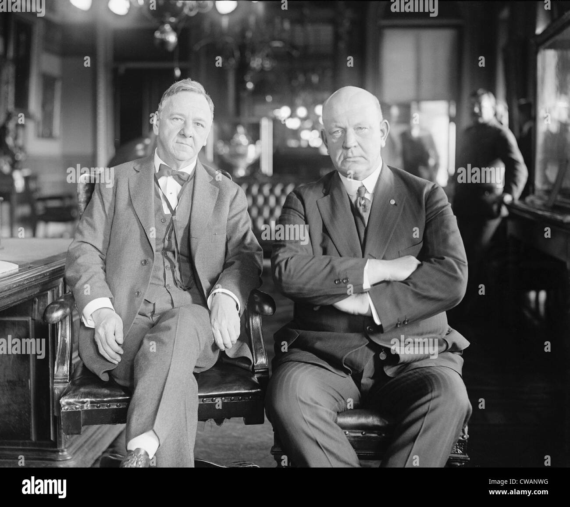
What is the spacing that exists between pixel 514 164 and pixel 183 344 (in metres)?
3.54

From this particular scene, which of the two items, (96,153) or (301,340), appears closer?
(301,340)

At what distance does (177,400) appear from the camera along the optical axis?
2016 millimetres

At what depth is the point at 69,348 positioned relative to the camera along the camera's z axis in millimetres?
2281

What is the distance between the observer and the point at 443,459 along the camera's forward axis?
193cm

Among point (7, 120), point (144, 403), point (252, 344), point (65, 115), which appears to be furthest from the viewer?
point (65, 115)

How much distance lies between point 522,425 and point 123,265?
6.91 ft

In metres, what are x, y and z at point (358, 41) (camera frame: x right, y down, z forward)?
(1.17, -3.38, 10.34)

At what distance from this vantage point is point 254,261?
237 cm

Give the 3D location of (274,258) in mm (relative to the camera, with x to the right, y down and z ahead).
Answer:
(-36, 18, 2174)

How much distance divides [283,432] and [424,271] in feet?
2.22

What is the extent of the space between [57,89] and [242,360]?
9843 millimetres

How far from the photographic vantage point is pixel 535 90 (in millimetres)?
5703

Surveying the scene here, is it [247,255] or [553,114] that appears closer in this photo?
[247,255]

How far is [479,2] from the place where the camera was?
9383mm

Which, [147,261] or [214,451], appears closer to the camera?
[147,261]

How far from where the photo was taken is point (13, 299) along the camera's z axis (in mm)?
2277

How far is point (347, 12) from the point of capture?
33.6 ft

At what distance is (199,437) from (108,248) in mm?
1224

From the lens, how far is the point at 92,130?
1126 centimetres

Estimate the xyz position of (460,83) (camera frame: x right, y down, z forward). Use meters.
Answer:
(2.63, -2.54, 9.69)

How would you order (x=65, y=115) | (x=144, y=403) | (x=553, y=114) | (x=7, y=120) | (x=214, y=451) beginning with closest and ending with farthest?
(x=144, y=403) < (x=214, y=451) < (x=553, y=114) < (x=7, y=120) < (x=65, y=115)

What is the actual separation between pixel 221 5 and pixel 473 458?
5142mm
